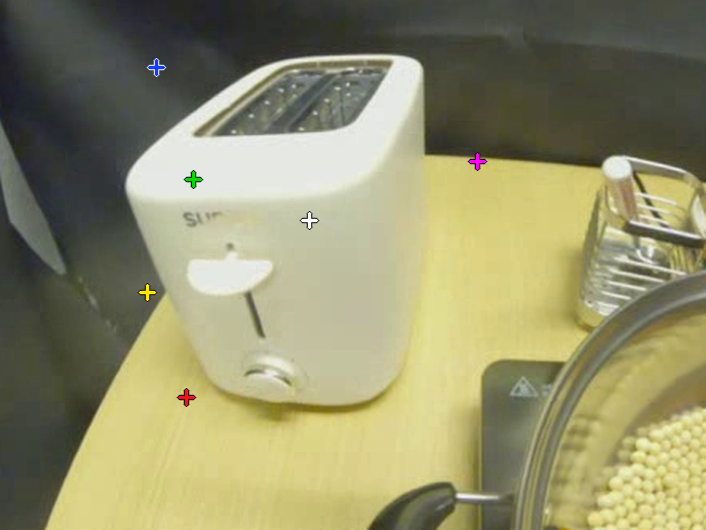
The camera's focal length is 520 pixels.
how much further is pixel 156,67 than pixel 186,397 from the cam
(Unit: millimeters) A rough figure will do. Approximately 213 mm
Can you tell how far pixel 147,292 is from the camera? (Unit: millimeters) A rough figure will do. Approximately 764 mm
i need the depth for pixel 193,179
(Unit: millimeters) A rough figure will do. Approximately 203 mm
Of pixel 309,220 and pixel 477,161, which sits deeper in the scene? Pixel 477,161
